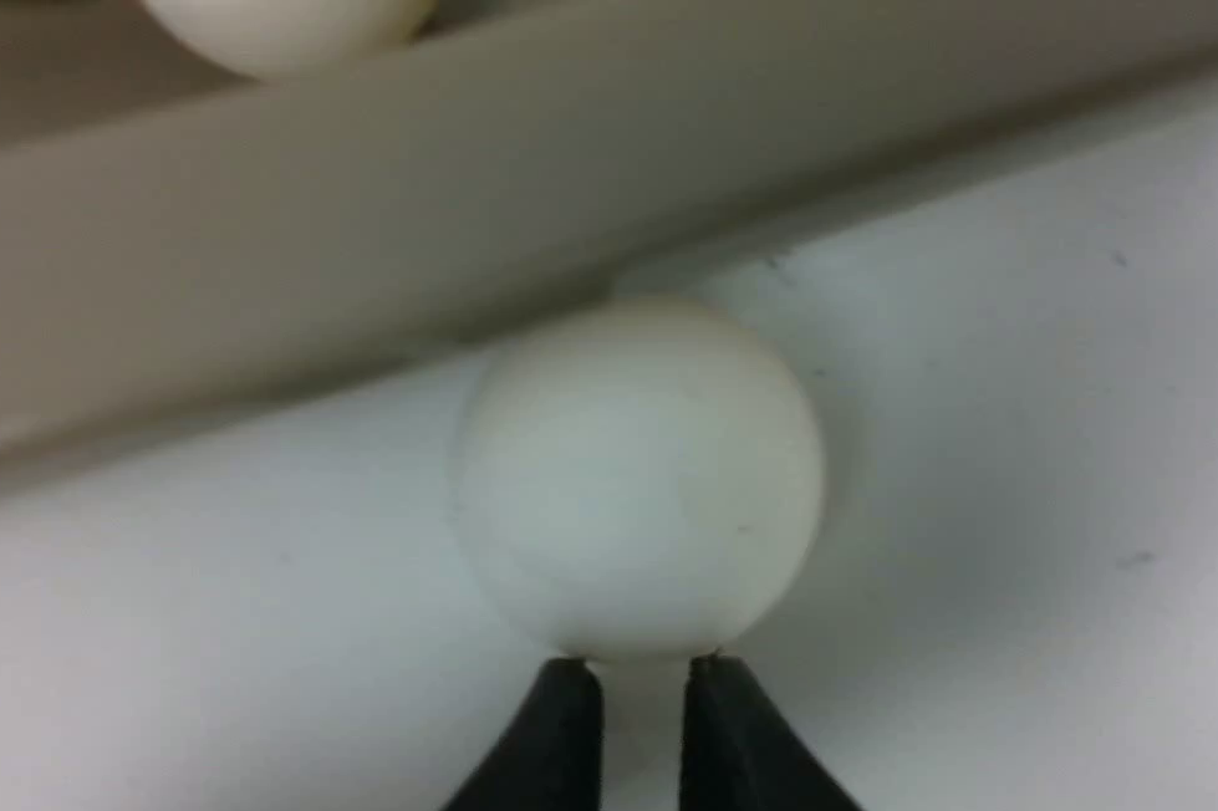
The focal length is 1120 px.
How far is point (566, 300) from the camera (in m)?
0.147
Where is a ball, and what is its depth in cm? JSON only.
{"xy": [637, 464], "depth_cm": 14.0}
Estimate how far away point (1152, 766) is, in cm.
13.8
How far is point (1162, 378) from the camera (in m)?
0.155
